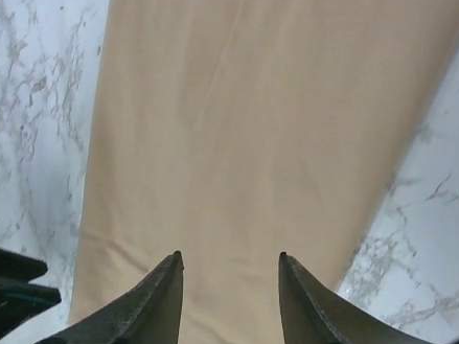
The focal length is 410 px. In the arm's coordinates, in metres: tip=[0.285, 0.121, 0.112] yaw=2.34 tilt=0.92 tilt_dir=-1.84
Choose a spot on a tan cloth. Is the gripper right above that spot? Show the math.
Tan cloth: at (269, 81)
Spot straight below the gripper: (331, 226)
Error right in the image ≈ -0.038 m
Error up in the image ≈ 0.084 m
Image right, in the arm's axes = (cos(yaw), sin(yaw)) = (cos(2.34), sin(2.34)) = (-0.696, 0.718)
Image up, in the arm's axes = (-sin(yaw), cos(yaw)) = (-0.718, -0.696)
Move = error right * image right + error up * image up = -0.038 * (-0.696, 0.718) + 0.084 * (-0.718, -0.696) = (-0.034, -0.086) m
Goal = tip + move = (0.285, 0.121) + (-0.034, -0.086) = (0.251, 0.035) m
Distance to move = sqrt((-0.034)^2 + (-0.086)^2) = 0.092 m
Lined up (within 0.02 m)? 0.092 >= 0.02, so no
